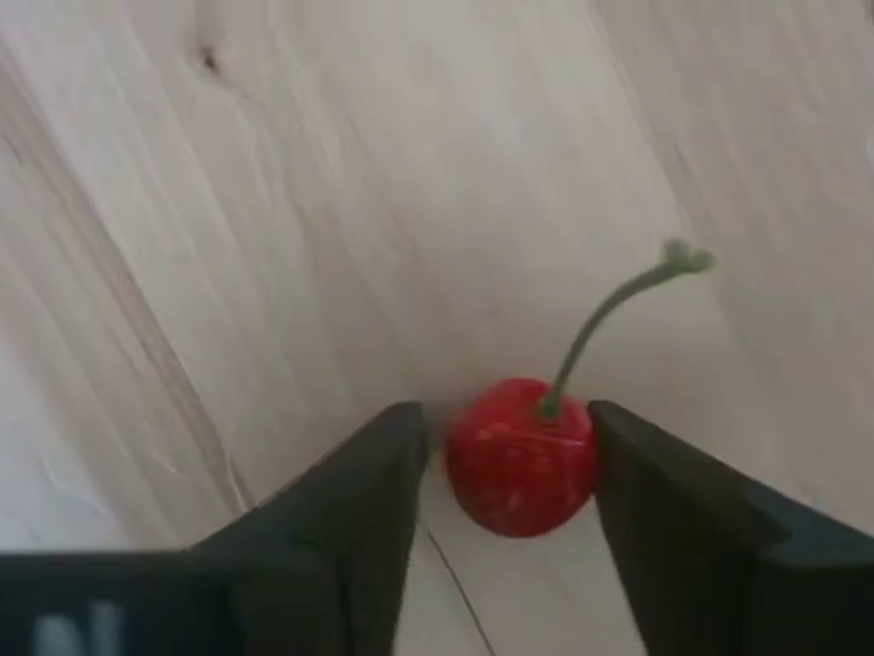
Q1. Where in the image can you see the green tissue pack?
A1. There isn't a green tissue pack in this view.

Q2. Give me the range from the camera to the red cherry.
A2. 90 millimetres.

